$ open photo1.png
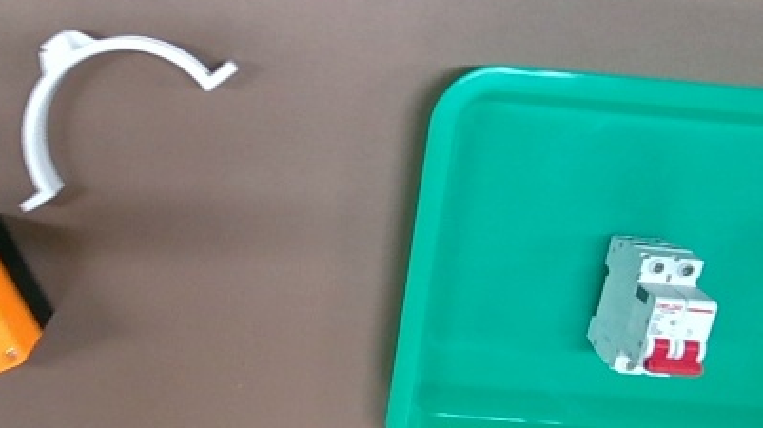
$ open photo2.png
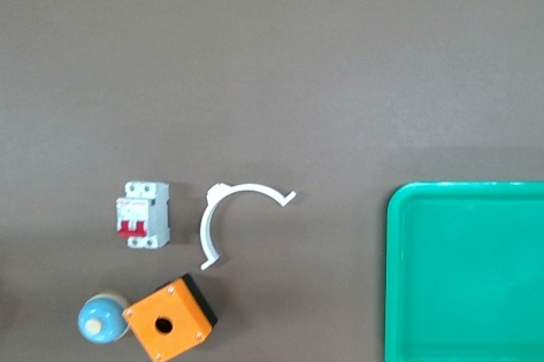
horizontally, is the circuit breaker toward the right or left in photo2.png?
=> left
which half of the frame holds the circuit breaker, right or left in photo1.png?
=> right
